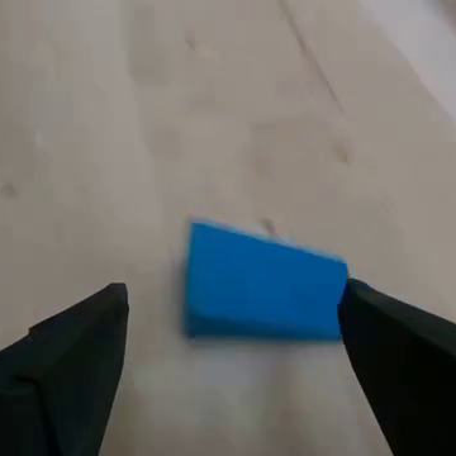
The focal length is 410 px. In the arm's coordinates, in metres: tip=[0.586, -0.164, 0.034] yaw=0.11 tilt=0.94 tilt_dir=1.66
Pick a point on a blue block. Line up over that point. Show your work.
Blue block: at (262, 284)
Going straight down, the gripper lands at: (234, 314)
Gap right in the image: about 0.009 m
Gap up in the image: about 0.010 m
Image right, in the arm's axes = (cos(yaw), sin(yaw)) = (cos(0.11), sin(0.11)) = (0.994, 0.110)
Image up, in the arm's axes = (-sin(yaw), cos(yaw)) = (-0.110, 0.994)
Move = gap right * image right + gap up * image up = 0.009 * (0.994, 0.110) + 0.010 * (-0.110, 0.994) = (0.008, 0.011) m
Goal = tip + move = (0.586, -0.164) + (0.008, 0.011) = (0.594, -0.153) m
Length of the move = sqrt(0.008^2 + 0.011^2) = 0.014 m
Lined up before moving (within 0.02 m)? 0.014 < 0.02, so yes
